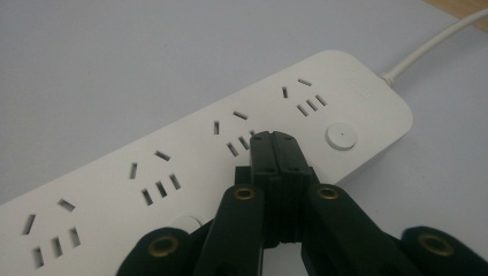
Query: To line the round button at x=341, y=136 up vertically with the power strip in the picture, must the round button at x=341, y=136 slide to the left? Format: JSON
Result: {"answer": "yes"}
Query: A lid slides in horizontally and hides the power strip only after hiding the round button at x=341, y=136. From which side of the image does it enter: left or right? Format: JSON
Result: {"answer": "right"}
